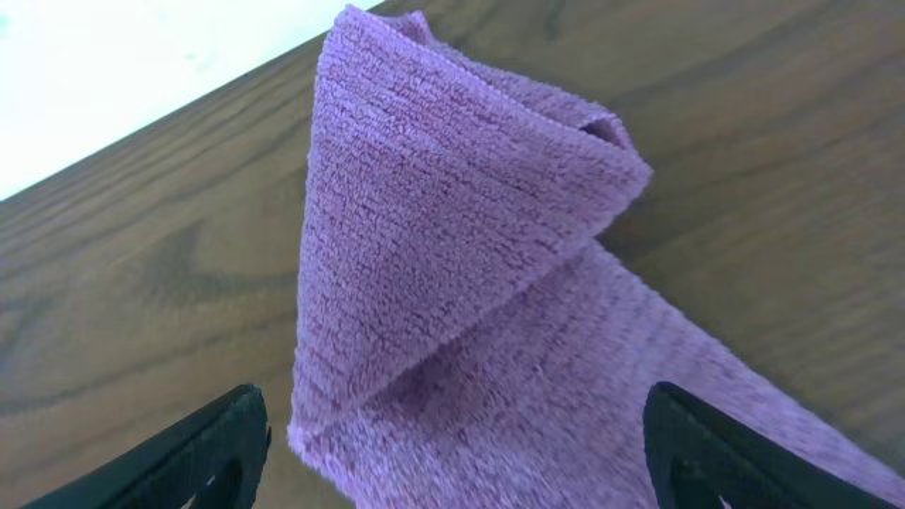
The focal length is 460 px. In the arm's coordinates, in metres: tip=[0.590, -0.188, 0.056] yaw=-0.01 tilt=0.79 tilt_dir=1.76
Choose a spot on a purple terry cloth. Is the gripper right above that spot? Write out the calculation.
Purple terry cloth: pixel (491, 344)
Going straight down, the gripper lands at: (478, 420)
Offset right in the picture ≈ 0.005 m
Offset up in the picture ≈ 0.022 m
Picture right, in the arm's axes = (cos(yaw), sin(yaw)) = (cos(-0.01), sin(-0.01)) = (1.000, -0.010)
Picture up, in the arm's axes = (-sin(yaw), cos(yaw)) = (0.010, 1.000)
Move = offset right · picture right + offset up · picture up = 0.005 · (1.000, -0.010) + 0.022 · (0.010, 1.000) = (0.005, 0.022) m
Target = tip + move = (0.590, -0.188) + (0.005, 0.022) = (0.595, -0.166) m
Distance to move = √(0.005² + 0.022²) = 0.023 m
Lined up (within 0.02 m)? 0.023 ≥ 0.02, so no
